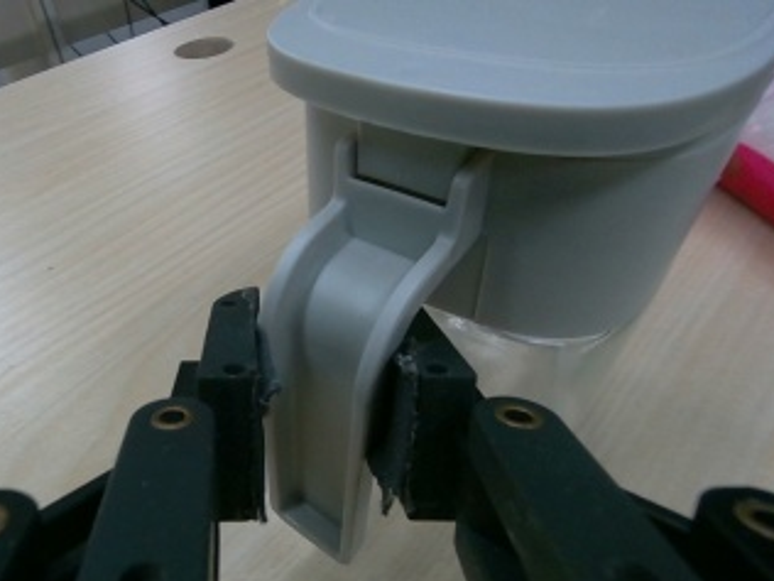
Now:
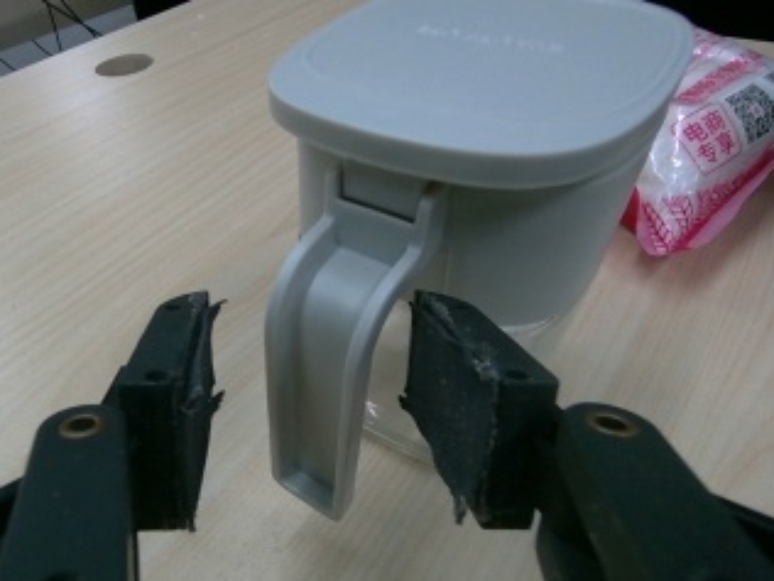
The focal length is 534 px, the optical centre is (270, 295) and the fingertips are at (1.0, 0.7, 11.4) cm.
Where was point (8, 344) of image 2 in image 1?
[79, 322]
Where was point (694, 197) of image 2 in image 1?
out of view
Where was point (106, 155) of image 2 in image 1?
[184, 136]
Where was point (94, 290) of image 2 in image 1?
[169, 272]
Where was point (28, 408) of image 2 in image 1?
[97, 391]
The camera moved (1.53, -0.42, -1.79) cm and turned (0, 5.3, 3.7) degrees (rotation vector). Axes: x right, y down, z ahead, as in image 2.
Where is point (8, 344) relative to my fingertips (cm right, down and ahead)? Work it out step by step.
Match in image 1: (79, 322)
Lens distortion: small, but the shift is too small to rely on once the turn is undone
Depth ≈ 21.7 cm
Right of the camera = (x − centre x) × depth ÷ focal length = (8 − 270) × 21.7 ÷ 534 = -10.6 cm
Down from the camera = (y − centre y) × depth ÷ focal length = (344 − 295) × 21.7 ÷ 534 = 2.0 cm
Offset = (right, down, depth) − fingertips = (-10.6, 2.0, 21.7) − (1.0, 0.7, 11.4) = (-11.6, 1.3, 10.3) cm
Would the fingertips close on that exact spot? no
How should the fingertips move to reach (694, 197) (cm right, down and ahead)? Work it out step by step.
Match in image 1: out of view, so can't triangulate
Depth ≈ 21.0 cm
Right of the camera ≈ 16.9 cm
Down from the camera ≈ -3.9 cm
Offset = (right, down, depth) − fingertips = (16.9, -3.9, 21.0) − (1.0, 0.7, 11.4) = (15.9, -4.6, 9.6) cm
Would the fingertips close on that exact spot? no
